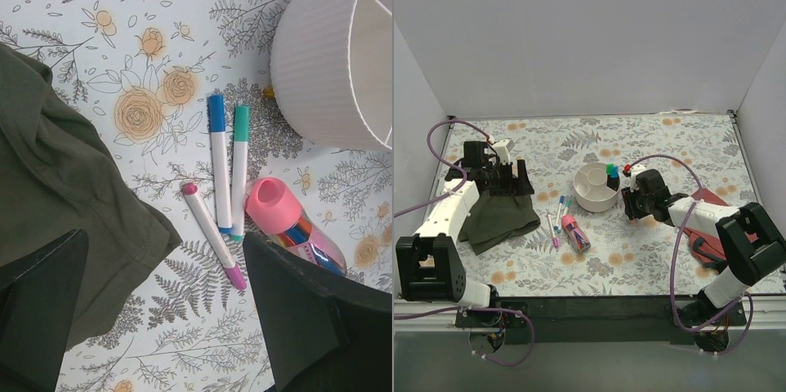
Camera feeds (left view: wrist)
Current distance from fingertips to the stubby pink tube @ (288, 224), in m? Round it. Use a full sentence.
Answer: Distance from the claw tips to the stubby pink tube @ (288, 224) is estimated at 0.17 m.
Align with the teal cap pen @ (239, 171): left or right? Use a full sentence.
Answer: Relative to the gripper, the teal cap pen @ (239, 171) is on the right.
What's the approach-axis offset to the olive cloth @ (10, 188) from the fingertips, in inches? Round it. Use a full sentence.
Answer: The olive cloth @ (10, 188) lies ahead of the gripper tips, along the gripper axis, by 2 in.
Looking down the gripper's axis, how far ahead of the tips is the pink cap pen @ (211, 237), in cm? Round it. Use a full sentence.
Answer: Depth-wise, along the approach, the pink cap pen @ (211, 237) lies in front of the fingers by 8 cm.
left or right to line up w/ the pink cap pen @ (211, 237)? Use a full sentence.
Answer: To center on the pink cap pen @ (211, 237), the arm must translate right.
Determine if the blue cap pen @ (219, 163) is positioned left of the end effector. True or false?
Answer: false
